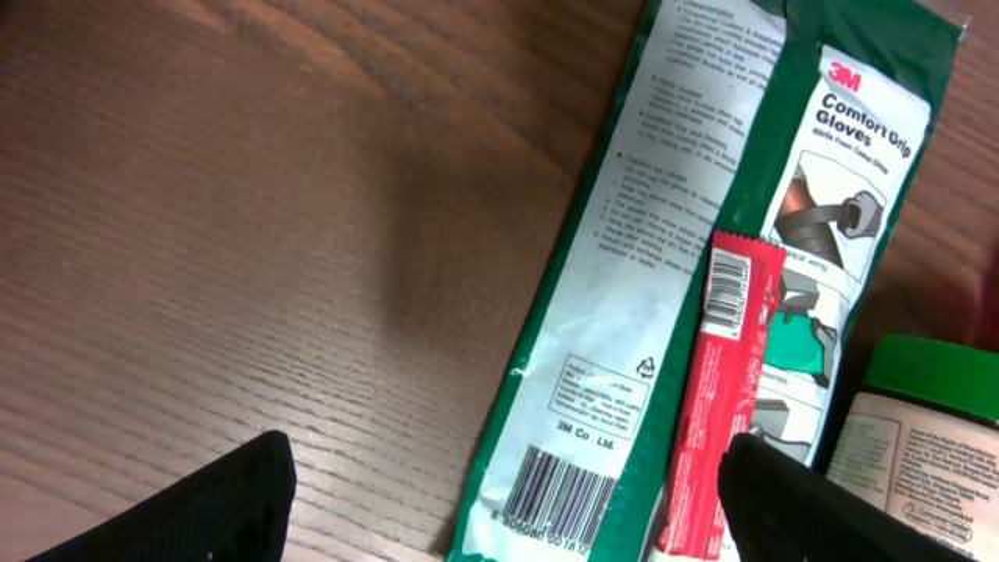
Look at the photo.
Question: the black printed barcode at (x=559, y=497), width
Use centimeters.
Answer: 3.5

